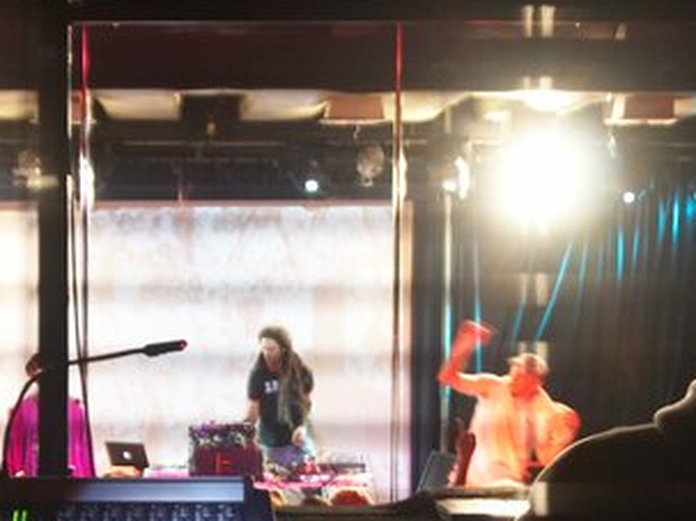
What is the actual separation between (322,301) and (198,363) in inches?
55.2

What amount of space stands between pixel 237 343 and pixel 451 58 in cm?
430

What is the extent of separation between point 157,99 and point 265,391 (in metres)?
2.45

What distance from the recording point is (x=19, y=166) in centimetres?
1002

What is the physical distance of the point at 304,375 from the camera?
29.6ft

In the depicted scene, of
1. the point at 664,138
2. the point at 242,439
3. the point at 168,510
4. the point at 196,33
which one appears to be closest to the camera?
the point at 168,510

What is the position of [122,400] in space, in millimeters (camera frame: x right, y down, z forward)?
(-2224, 1383, 10975)

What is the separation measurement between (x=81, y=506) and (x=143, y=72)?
701cm

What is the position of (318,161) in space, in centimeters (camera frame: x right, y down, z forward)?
(-28, -88, 1031)

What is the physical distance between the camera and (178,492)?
5.19 feet

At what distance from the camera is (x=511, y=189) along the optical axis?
38.2ft

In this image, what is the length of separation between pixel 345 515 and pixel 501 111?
8.07 m

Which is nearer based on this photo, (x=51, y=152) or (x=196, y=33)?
(x=51, y=152)

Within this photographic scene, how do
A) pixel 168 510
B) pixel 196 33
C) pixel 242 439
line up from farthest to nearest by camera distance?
pixel 196 33 → pixel 242 439 → pixel 168 510

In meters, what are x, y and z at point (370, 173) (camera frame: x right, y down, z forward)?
(0.18, -0.74, 9.81)

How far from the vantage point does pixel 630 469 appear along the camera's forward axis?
1189mm

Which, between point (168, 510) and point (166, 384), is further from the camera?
point (166, 384)

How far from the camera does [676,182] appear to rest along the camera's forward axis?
461 inches

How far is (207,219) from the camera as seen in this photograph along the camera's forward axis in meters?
11.4

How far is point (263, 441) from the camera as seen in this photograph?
8711 millimetres

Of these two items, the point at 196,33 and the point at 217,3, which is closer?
the point at 217,3

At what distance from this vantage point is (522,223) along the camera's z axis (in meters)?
11.9

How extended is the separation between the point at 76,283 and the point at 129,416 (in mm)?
9167
